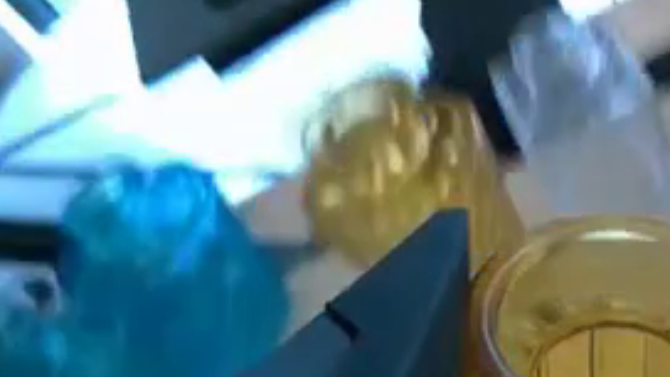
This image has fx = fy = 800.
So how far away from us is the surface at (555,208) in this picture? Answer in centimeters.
27.4 cm
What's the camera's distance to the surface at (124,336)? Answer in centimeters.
31.8 cm
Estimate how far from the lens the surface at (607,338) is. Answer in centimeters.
8.6 cm
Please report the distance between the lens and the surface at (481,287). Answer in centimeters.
9.0 cm
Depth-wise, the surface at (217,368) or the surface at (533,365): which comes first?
The surface at (533,365)
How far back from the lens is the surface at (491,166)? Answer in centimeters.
30.7 cm
